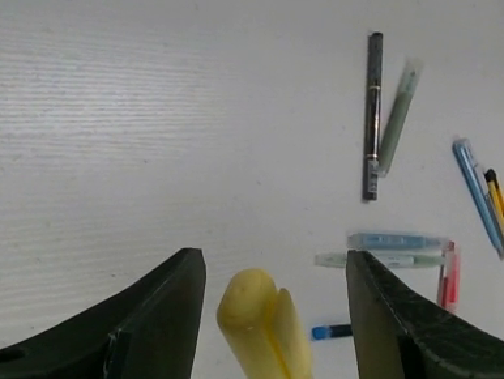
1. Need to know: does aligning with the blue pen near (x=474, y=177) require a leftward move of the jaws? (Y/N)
N.
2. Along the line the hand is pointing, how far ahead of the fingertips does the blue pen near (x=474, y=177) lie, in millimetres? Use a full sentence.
The forward offset of the blue pen near (x=474, y=177) from the gripper's fingertips along the approach axis is 255 millimetres.
